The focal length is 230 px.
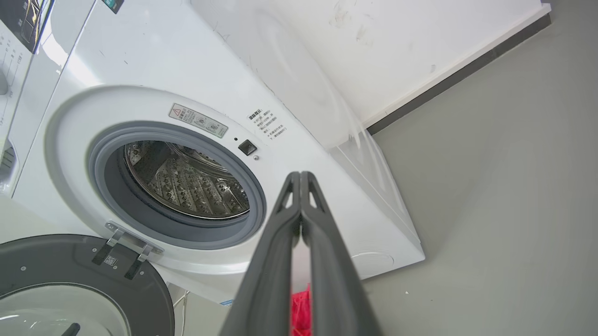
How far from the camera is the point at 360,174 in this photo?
433 mm

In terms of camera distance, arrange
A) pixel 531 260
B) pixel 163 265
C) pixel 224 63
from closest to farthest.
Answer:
pixel 224 63, pixel 531 260, pixel 163 265

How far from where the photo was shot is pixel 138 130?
0.35 m

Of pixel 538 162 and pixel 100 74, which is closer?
pixel 100 74

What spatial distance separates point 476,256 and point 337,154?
1.242 feet

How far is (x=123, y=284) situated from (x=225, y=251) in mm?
225

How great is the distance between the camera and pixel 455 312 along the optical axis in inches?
17.11

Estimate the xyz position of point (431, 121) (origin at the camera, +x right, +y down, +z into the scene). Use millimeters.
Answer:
(471, -158, 809)

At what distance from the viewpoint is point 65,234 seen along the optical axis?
0.47 metres

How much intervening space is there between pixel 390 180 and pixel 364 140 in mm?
144

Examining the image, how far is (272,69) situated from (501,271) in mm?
550

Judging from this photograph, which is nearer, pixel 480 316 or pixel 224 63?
pixel 224 63

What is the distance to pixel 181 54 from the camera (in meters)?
0.27

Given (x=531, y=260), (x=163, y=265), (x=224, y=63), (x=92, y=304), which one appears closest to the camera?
(x=224, y=63)

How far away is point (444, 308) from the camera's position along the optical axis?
451mm

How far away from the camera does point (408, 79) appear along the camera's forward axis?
0.84 metres

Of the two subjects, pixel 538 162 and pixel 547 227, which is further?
pixel 538 162

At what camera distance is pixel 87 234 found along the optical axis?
0.52 metres

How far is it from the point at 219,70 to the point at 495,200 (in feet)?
2.02

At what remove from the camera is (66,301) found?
1.427ft

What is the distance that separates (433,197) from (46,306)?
890 millimetres

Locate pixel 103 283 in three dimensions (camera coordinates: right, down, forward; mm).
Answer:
(-414, 252, 477)

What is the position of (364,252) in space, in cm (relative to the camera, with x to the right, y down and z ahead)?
(14.4, 18.6, 49.7)
